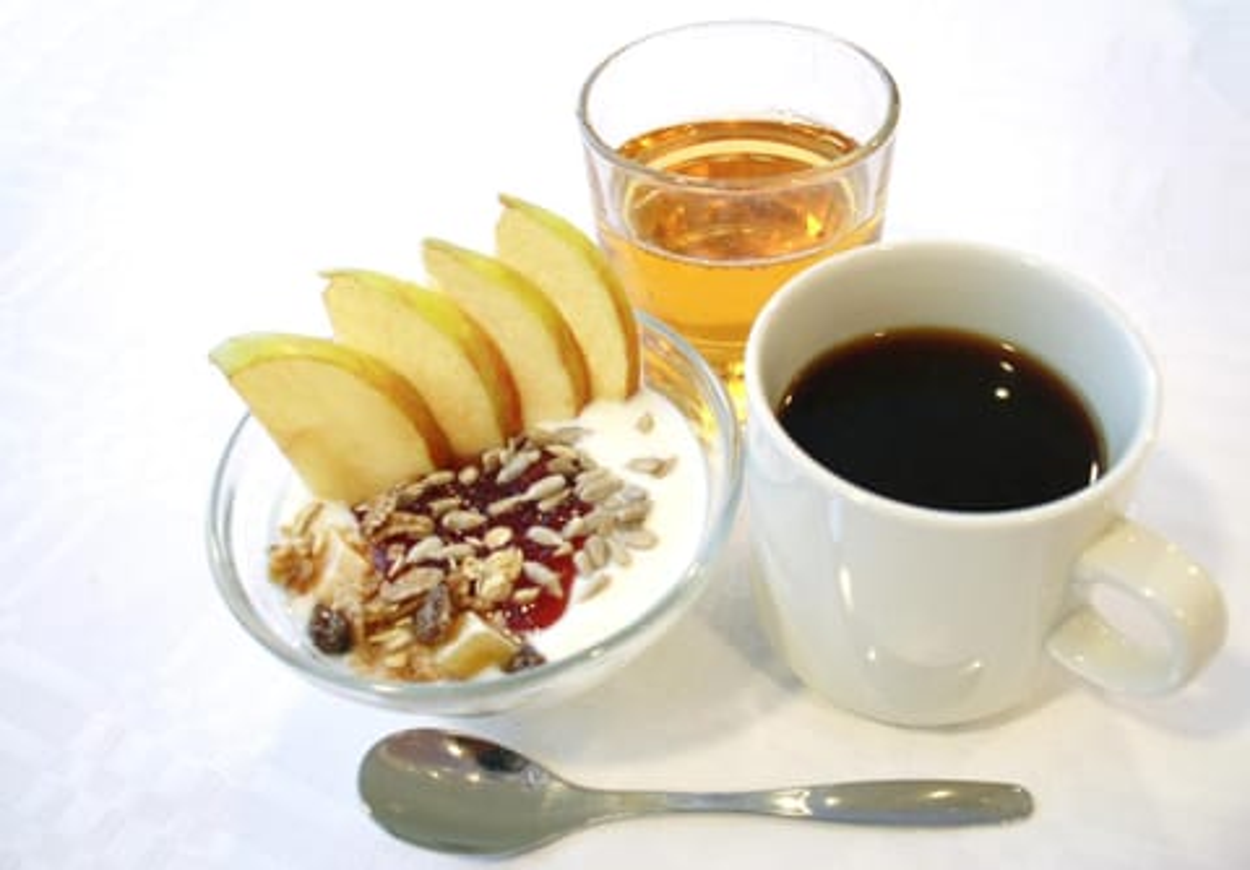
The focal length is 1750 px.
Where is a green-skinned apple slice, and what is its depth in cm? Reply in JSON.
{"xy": [334, 412], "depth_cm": 39.4}
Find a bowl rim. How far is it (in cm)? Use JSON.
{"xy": [509, 681], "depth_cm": 34.5}
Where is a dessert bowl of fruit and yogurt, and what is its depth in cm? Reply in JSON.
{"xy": [485, 543], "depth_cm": 39.0}
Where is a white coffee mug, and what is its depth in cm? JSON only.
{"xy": [954, 566], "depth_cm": 32.4}
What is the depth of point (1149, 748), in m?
0.361
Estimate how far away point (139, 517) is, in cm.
42.6
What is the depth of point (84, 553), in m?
0.418
